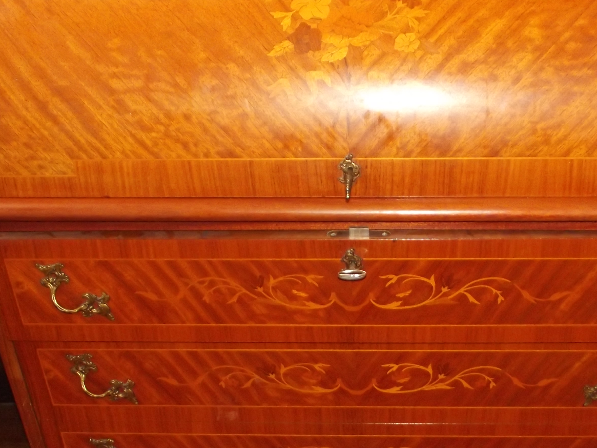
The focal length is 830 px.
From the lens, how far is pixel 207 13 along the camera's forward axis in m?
1.40

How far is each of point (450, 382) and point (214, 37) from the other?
0.75m

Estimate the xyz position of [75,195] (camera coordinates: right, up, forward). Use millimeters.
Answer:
(-370, 46, 1424)

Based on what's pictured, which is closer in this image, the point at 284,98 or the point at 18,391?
the point at 284,98

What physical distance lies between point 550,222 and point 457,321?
26 cm

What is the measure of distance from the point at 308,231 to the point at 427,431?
50cm

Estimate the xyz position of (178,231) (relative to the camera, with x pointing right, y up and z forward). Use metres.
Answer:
(-0.20, -0.01, 1.44)

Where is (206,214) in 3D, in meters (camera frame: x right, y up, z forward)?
(-0.15, 0.01, 1.39)

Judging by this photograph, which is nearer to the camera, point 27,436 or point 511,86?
point 511,86

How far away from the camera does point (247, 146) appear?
1.37 m

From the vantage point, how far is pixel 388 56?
1.35m

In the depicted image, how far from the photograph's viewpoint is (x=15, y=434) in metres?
2.25

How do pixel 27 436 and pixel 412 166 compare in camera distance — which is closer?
pixel 412 166

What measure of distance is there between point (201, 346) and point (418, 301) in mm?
418

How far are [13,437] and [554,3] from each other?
1749 mm

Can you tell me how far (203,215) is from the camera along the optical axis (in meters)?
1.39

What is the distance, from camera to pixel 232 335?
1.53 metres

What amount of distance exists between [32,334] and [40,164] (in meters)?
0.34

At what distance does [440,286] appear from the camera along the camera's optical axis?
4.66 ft

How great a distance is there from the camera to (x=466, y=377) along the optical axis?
1.53 meters

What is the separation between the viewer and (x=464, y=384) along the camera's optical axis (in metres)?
1.53
